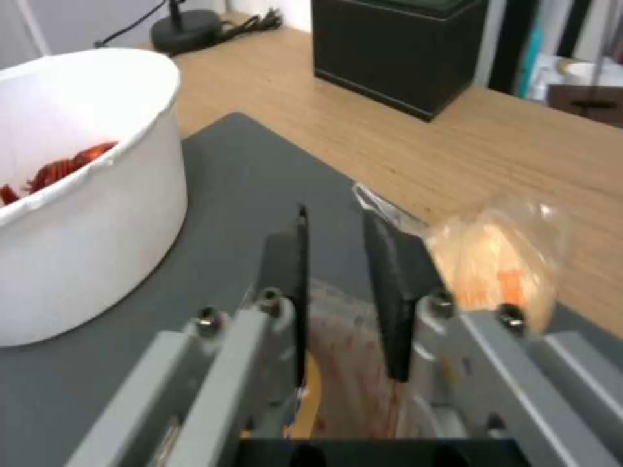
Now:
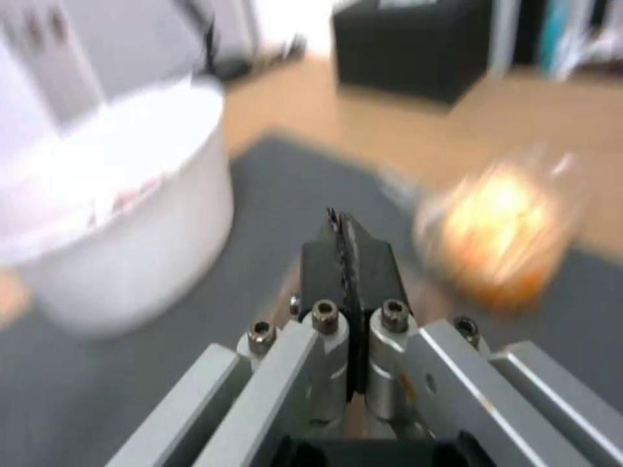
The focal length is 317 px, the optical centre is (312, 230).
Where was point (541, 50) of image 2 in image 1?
[522, 66]
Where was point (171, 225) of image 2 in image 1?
[102, 223]
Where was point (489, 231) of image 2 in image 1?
[474, 282]
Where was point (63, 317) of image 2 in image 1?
out of view
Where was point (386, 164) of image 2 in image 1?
[362, 171]
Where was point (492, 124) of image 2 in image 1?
[475, 142]
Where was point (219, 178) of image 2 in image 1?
[169, 167]
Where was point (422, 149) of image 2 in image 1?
[401, 159]
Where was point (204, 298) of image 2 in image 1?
[143, 309]
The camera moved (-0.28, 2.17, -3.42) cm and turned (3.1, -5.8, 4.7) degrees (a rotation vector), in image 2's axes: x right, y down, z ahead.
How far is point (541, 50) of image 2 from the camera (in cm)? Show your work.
Match in image 1: (522, 66)
Lens distortion: small, but non-square pixels can throw off triangulation
Estimated depth ~ 54.8 cm
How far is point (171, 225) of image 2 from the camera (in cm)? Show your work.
Match in image 1: (102, 223)
Lens distortion: small
Corrected for the turn = (102, 223) rotated by (-3.1, 5.8, -4.7) degrees = (146, 255)
Shift in y = 255 - 225 = 30 px
Pixels from centre = 255 - 230 = 25 px
Depth = (focal length * move down - pixels from centre * move ahead) / shift = (317 * 2.17 - 25 * (-3.42)) / 30 = (687.89 - (-85.5)) / 30 = 773.39 / 30 = 25.8 cm
